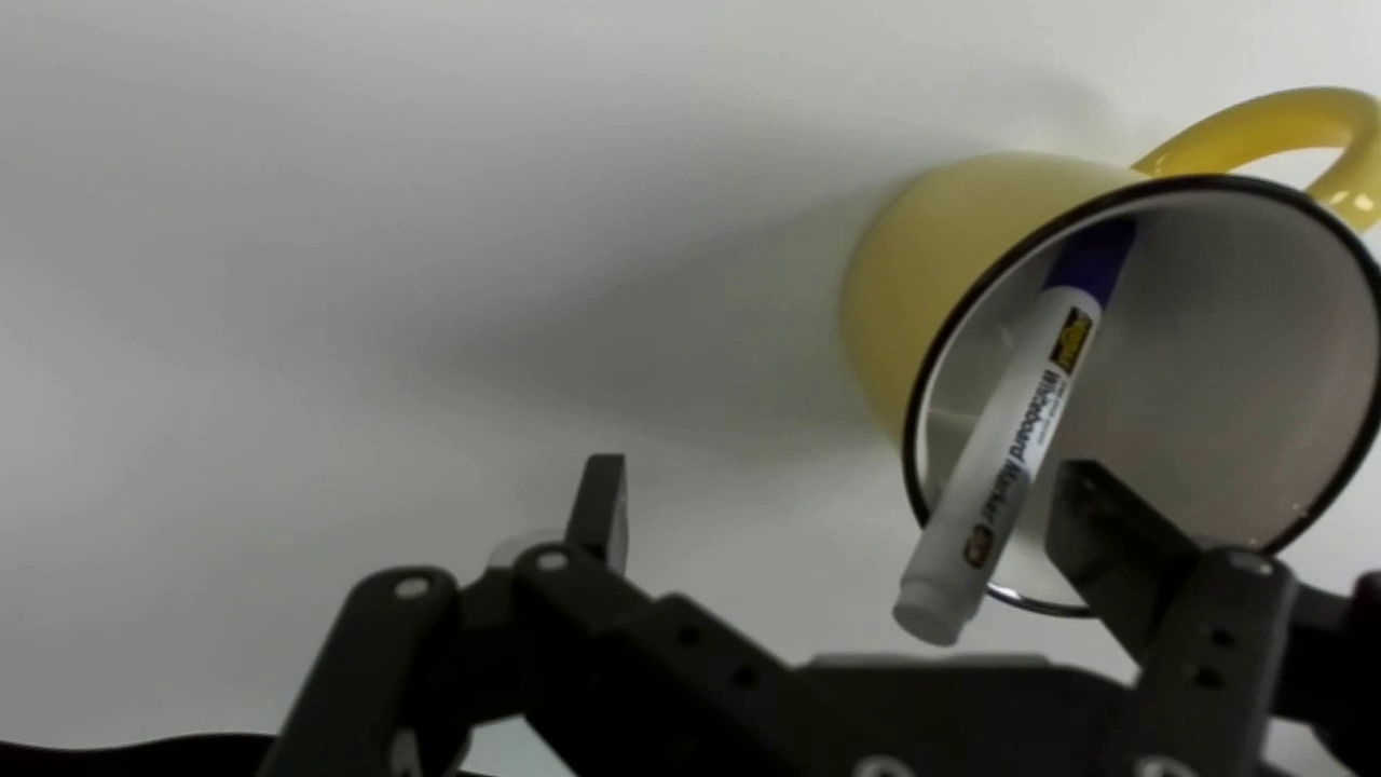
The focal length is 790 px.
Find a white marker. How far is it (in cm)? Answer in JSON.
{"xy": [975, 514], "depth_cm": 14.8}
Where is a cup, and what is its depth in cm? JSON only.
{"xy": [1225, 408], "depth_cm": 16.9}
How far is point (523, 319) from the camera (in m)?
0.234
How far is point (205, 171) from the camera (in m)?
0.211
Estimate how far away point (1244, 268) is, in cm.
16.2
